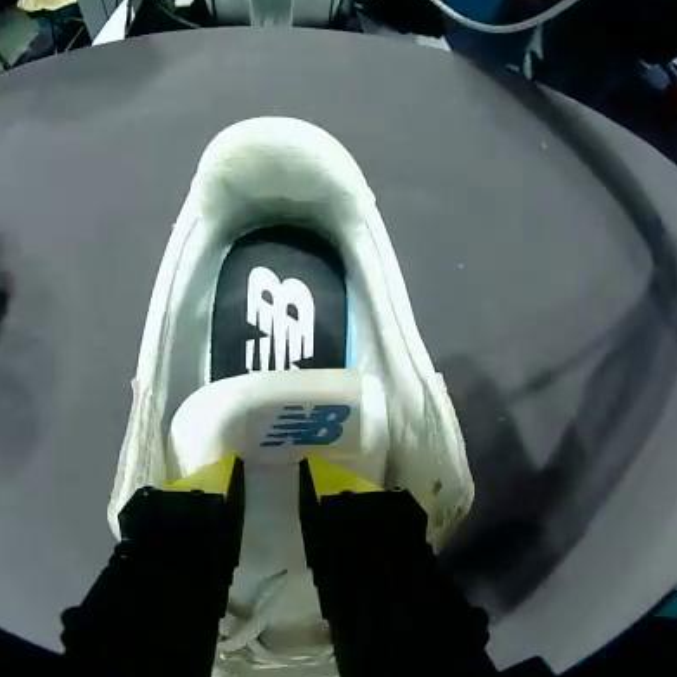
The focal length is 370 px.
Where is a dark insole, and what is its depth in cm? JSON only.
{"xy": [279, 307], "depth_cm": 16.1}
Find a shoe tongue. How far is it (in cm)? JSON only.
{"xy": [322, 402], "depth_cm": 11.6}
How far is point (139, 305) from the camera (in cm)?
19.8
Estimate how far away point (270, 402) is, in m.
0.12
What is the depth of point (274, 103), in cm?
24.3
